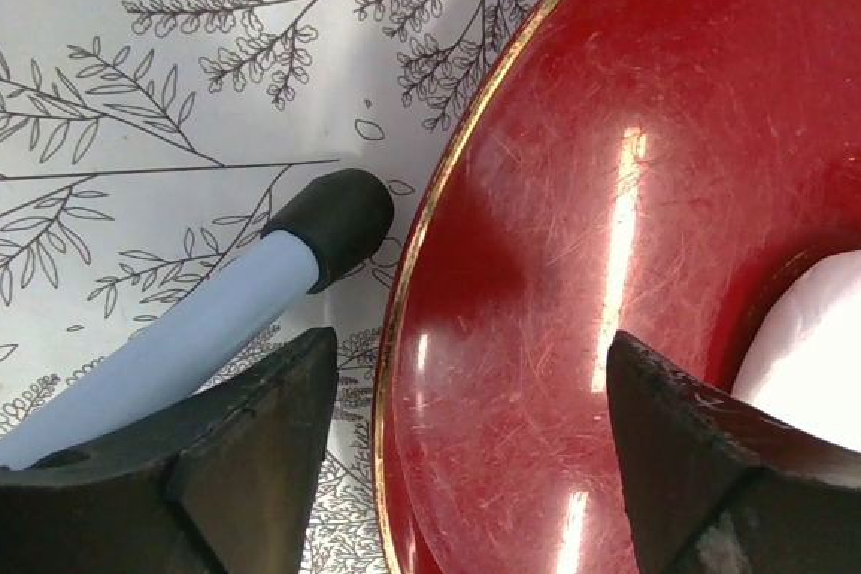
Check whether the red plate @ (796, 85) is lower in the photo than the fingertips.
No
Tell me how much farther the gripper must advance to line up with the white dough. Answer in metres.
0.021 m
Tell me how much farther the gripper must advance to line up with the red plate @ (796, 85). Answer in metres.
0.066 m
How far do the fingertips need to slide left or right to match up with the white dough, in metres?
Right by 0.117 m
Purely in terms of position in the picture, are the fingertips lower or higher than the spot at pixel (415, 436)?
Higher
